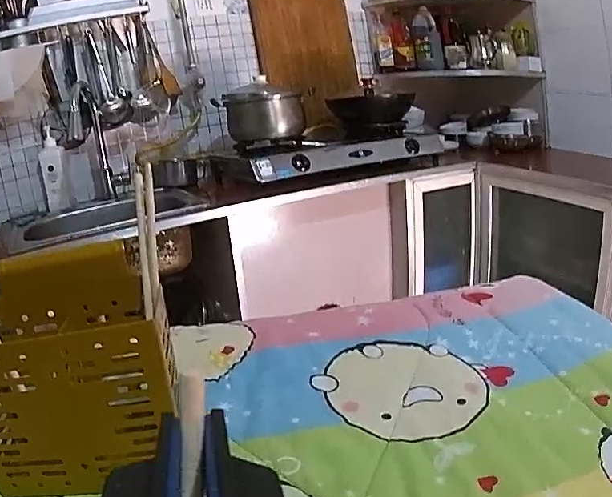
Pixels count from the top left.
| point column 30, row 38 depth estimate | 1287 millimeters |
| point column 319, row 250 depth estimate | 1448 millimeters |
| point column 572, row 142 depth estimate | 1809 millimeters |
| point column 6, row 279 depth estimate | 322 millimeters |
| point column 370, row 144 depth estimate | 1495 millimeters |
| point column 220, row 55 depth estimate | 1692 millimeters |
